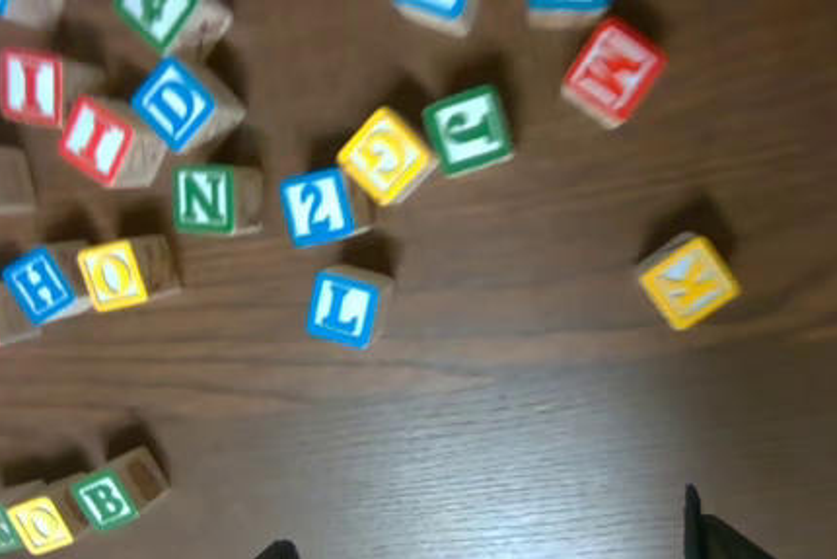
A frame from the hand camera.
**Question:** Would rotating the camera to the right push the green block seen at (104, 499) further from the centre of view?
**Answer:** yes

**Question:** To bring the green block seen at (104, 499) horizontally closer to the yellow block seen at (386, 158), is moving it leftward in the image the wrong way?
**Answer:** yes

